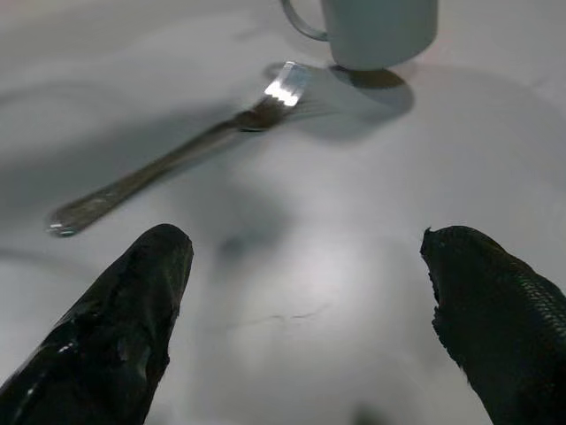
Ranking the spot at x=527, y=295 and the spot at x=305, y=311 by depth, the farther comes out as the spot at x=305, y=311.
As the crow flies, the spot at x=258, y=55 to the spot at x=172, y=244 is 21 centimeters.
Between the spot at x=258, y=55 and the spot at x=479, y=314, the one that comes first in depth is the spot at x=479, y=314.
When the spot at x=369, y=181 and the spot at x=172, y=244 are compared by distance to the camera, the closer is the spot at x=172, y=244.
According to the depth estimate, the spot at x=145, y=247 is 8 centimeters from the camera.
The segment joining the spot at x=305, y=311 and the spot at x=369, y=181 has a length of 8 centimeters.
